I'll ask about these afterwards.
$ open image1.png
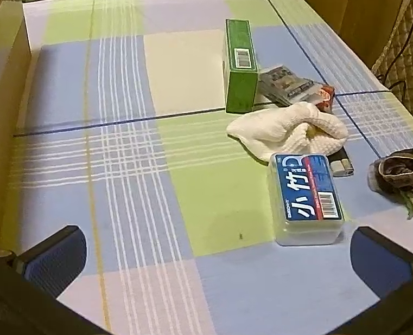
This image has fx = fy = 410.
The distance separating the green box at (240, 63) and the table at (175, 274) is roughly 23 centimetres.
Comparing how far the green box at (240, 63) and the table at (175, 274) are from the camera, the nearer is the table.
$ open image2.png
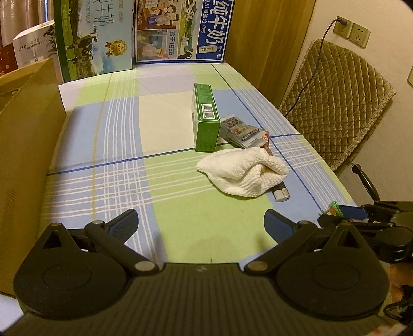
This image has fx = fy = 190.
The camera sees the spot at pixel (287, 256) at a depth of 6 centimetres.
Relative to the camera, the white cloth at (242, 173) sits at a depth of 22 centimetres.
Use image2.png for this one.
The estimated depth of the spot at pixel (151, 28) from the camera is 42 centimetres.
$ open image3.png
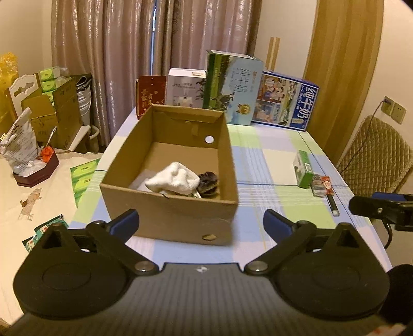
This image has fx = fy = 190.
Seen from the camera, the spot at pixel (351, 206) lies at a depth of 17 centimetres.
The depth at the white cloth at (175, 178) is 36 centimetres.
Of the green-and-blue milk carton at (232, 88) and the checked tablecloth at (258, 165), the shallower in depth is the checked tablecloth.
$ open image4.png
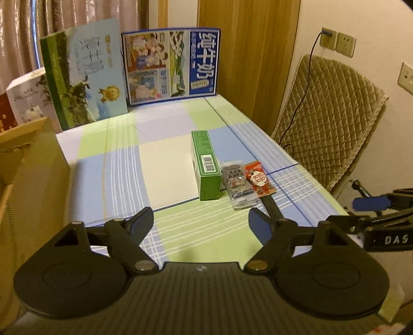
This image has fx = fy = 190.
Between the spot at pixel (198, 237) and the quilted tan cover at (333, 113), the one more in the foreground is the spot at pixel (198, 237).
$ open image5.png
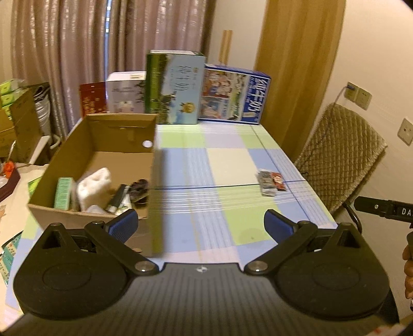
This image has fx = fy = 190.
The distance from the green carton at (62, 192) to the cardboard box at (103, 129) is 25 centimetres.
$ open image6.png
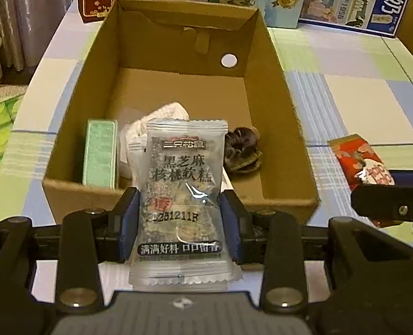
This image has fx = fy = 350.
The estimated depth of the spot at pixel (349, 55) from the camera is 67 centimetres.
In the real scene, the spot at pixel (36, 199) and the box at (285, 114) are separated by 29 centimetres, point to point.
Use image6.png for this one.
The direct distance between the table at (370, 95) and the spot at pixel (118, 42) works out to 45 centimetres.
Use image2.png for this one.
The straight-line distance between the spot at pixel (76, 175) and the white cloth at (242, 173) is 23 centimetres.
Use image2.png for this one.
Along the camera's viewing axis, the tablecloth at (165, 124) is 32 centimetres out.
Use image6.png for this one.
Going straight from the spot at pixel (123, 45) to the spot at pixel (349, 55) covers 46 centimetres.
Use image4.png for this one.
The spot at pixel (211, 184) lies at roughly 28 centimetres from the camera.
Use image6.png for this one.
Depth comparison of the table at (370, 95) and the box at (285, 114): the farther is the table.
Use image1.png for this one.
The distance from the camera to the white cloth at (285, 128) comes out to 37 centimetres.
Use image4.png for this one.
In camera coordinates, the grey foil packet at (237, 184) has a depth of 30 centimetres.
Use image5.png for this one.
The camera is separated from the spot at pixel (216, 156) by 60 centimetres.
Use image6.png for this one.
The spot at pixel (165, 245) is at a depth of 14 centimetres.
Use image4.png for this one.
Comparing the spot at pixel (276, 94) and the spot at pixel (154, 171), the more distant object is the spot at pixel (276, 94).
